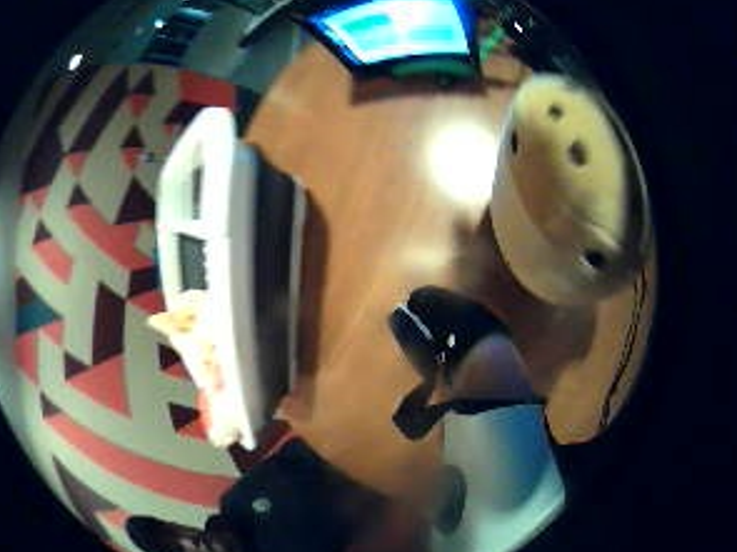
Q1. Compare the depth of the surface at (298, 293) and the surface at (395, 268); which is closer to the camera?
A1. The surface at (395, 268)

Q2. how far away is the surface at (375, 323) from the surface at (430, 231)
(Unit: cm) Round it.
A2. 10 cm

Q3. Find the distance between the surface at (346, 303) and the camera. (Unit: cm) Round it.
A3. 21 cm

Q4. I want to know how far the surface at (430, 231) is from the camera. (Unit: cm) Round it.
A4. 16 cm

